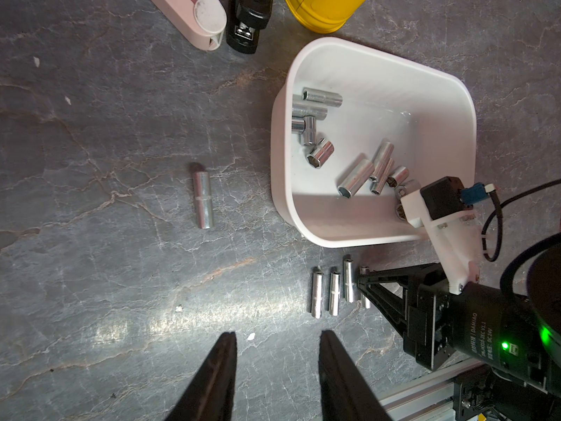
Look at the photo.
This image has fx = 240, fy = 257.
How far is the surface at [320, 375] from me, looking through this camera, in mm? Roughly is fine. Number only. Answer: 93
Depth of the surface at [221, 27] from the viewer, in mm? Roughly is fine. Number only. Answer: 195
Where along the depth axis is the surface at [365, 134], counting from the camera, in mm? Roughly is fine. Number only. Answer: 292
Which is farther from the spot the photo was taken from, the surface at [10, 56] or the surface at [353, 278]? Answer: surface at [353, 278]
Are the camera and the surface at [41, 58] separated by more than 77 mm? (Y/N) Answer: Y
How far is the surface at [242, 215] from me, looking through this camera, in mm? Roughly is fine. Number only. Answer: 238
